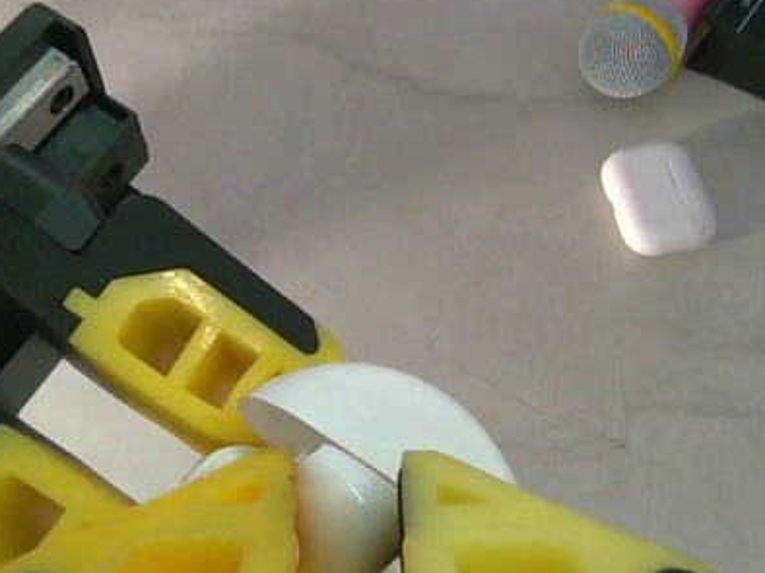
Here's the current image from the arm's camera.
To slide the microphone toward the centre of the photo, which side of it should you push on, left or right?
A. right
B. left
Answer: A
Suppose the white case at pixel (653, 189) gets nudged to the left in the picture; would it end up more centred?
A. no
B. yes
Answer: B
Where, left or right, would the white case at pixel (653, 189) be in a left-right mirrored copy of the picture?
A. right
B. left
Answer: B
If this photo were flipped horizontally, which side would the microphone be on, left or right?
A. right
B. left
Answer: B
